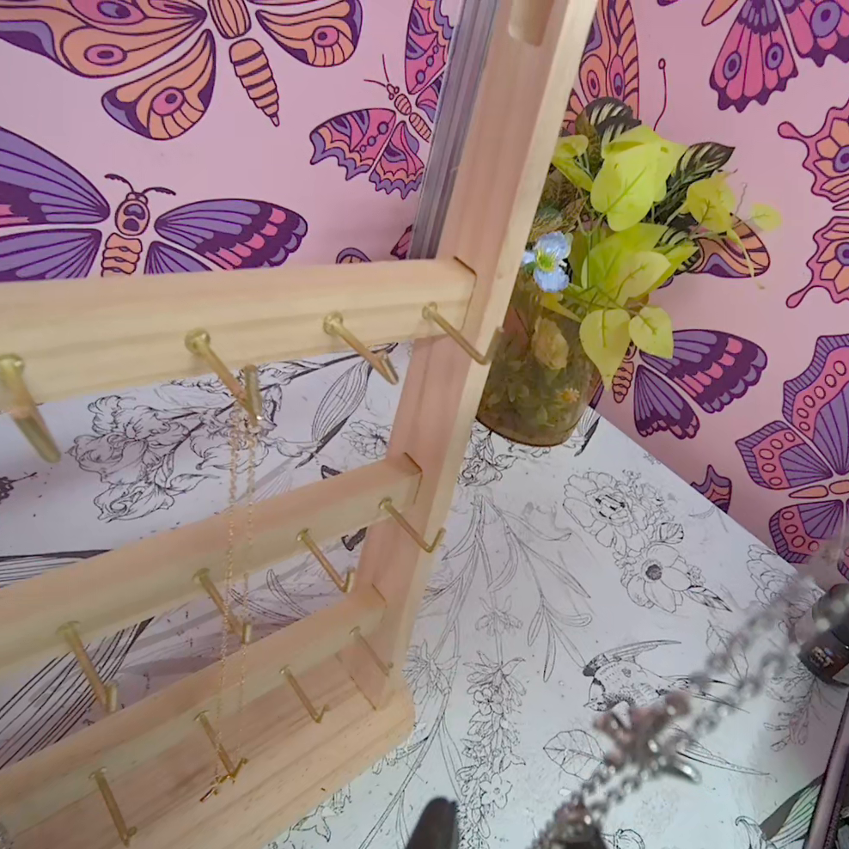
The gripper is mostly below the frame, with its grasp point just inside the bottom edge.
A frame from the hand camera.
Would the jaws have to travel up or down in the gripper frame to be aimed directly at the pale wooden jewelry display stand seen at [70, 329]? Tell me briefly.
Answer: Move up.
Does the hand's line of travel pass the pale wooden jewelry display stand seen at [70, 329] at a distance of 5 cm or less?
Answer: nope
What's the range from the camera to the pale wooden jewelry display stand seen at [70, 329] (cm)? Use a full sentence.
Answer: The distance from the camera to the pale wooden jewelry display stand seen at [70, 329] is 13.1 cm.
